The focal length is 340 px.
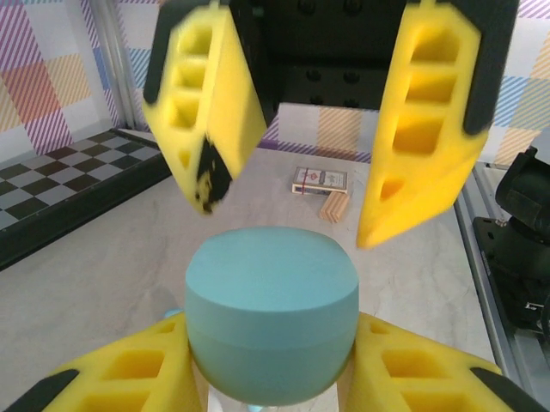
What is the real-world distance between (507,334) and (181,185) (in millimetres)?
386

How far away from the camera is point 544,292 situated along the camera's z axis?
1.215 feet

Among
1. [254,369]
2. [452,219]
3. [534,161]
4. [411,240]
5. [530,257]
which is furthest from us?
[452,219]

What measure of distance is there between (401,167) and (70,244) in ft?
1.563

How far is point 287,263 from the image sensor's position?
0.070 meters

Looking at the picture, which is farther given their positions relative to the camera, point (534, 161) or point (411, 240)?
point (411, 240)

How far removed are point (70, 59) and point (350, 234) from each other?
64.0cm

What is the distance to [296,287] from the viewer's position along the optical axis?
6.3cm

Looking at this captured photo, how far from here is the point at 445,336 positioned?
13.36 inches

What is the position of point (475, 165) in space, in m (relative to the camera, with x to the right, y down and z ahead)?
(0.398, -0.081, 0.648)

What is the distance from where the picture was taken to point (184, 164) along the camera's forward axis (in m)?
0.101

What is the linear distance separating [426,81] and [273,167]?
0.549m

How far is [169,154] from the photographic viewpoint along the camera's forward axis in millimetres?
102

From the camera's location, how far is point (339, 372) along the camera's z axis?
70 mm

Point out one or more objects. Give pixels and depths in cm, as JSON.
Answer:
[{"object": "light blue charging case", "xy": [271, 322], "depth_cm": 5.8}]

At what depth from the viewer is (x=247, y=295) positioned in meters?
0.062

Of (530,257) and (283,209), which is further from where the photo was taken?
(283,209)

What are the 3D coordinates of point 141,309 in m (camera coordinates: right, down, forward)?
(-0.140, 0.111, 0.364)
